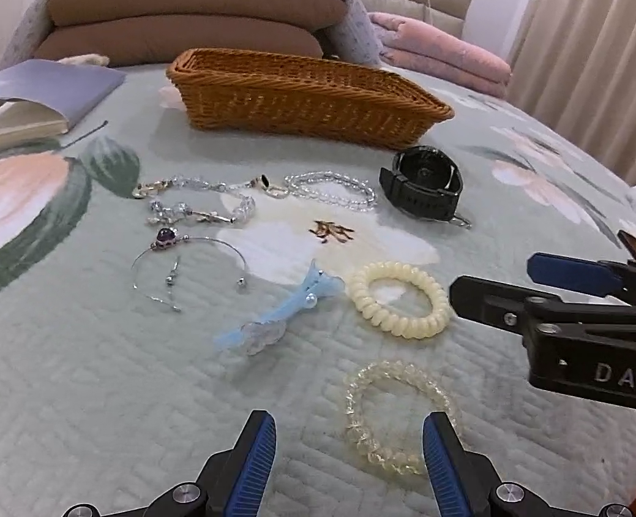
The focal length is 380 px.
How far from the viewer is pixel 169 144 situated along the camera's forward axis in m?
0.310

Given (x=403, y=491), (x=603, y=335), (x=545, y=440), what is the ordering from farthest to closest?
(x=545, y=440) → (x=403, y=491) → (x=603, y=335)

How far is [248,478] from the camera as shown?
78 mm

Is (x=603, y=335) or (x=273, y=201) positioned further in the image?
(x=273, y=201)

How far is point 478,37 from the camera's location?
204.8cm

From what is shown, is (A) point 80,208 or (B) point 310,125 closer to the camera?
(A) point 80,208

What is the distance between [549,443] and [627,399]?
87mm

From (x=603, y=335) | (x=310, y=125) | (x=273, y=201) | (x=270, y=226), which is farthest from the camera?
(x=310, y=125)

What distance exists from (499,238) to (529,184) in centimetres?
22.2

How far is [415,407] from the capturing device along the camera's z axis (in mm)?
147

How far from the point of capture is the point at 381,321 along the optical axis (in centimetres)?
17.8

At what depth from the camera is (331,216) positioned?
0.253m

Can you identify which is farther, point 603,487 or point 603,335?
point 603,487

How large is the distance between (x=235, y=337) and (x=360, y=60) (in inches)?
35.55

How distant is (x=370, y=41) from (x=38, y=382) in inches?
37.63

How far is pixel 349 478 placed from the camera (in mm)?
119

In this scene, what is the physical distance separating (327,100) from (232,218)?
17.2cm

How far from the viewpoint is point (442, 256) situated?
246 mm

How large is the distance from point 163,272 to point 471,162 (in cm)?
40.0

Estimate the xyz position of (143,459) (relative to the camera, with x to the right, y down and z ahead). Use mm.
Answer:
(-63, 66, 108)

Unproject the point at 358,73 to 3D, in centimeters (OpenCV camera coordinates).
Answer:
(4.9, -25.8, 47.7)

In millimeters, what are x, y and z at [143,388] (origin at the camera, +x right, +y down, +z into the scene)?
(-69, 47, 130)

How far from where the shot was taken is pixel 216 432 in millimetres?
123
